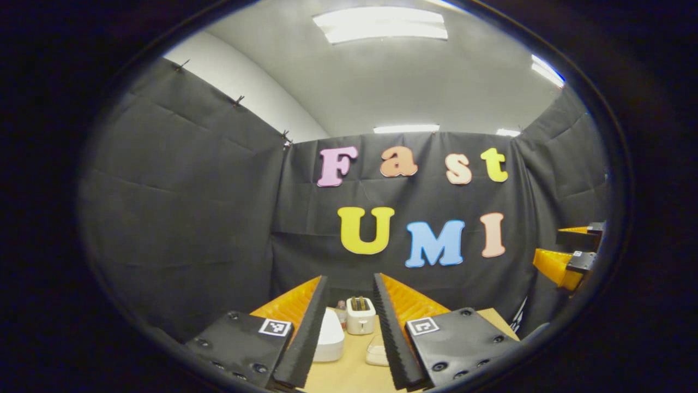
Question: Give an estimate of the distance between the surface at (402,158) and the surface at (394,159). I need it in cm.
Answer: About 5.6 centimetres, straight-line.

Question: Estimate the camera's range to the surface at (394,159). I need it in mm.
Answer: It's about 1181 millimetres away.

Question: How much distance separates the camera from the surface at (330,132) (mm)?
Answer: Its depth is about 3383 millimetres.

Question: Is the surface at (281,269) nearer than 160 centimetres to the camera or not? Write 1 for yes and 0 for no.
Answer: 1

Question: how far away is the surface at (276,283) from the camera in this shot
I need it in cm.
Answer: The surface at (276,283) sits about 116.6 centimetres away.

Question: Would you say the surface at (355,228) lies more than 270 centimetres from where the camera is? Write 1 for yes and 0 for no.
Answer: 0

